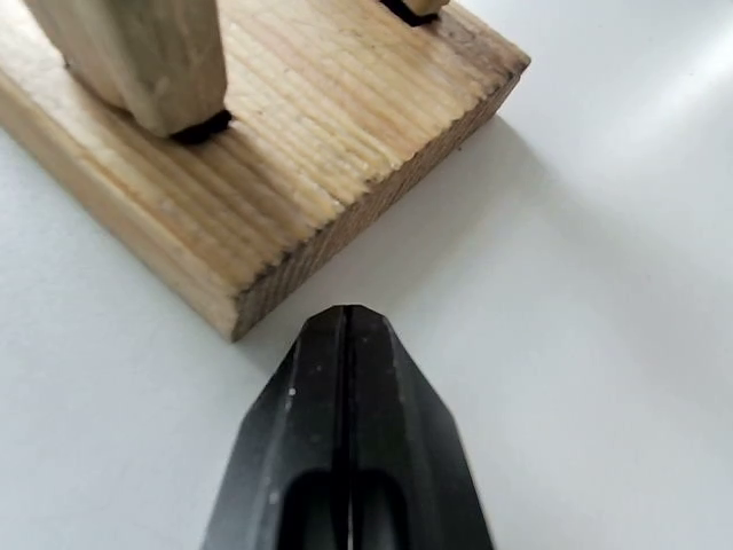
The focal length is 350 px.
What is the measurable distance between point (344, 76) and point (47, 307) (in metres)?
0.100

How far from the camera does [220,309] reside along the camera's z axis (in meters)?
0.079

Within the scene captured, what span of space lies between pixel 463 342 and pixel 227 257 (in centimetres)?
6.9

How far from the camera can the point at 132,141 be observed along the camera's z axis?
0.257 ft

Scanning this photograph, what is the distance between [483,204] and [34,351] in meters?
0.133

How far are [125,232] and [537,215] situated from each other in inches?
5.04

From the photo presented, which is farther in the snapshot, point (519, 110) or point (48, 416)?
point (519, 110)

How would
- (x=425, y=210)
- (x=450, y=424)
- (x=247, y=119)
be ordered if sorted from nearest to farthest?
(x=450, y=424) < (x=247, y=119) < (x=425, y=210)

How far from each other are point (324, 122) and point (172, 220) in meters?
0.048

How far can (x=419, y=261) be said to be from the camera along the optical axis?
108 mm

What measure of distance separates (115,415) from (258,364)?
0.032 meters

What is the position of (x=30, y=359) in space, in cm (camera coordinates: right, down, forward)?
(-7.4, 1.5, 7.8)

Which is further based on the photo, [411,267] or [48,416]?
[411,267]

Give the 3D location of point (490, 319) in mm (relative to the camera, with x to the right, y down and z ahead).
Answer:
(41, 8, 107)

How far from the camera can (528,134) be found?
136mm

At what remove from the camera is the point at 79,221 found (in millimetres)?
92

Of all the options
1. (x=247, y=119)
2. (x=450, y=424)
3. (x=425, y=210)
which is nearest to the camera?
(x=450, y=424)

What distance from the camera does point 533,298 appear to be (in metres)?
0.113

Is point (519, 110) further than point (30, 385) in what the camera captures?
Yes

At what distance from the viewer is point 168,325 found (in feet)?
0.287

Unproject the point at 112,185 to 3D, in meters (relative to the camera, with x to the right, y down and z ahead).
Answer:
(-0.052, -0.023, 0.074)

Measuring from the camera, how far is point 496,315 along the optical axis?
10.8 cm

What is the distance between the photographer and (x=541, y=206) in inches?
4.98
